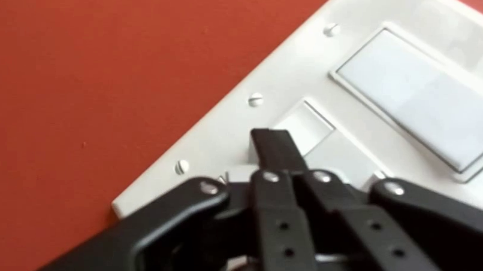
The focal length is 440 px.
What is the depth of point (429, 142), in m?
0.157
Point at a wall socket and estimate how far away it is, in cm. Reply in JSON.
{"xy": [349, 108], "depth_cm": 17.5}
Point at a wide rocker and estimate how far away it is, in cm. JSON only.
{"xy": [428, 97], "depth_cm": 16.3}
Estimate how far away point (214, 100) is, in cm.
21.0
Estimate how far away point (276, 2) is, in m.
0.217
